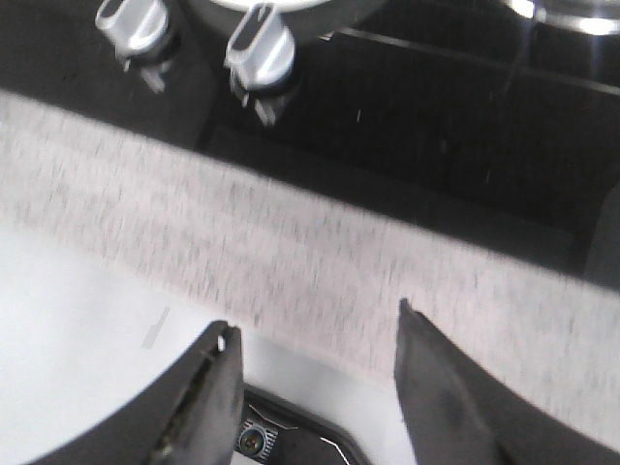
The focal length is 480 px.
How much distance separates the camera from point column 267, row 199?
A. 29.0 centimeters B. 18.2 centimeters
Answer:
A.
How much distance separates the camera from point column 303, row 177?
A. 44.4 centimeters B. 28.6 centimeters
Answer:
B.
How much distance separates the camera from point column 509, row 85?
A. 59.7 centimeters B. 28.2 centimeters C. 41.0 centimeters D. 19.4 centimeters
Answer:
B.
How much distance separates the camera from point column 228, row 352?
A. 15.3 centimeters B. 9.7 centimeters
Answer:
B.
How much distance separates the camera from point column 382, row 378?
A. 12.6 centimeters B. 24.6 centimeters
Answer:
B.
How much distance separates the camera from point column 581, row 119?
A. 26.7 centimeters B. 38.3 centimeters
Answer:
A.
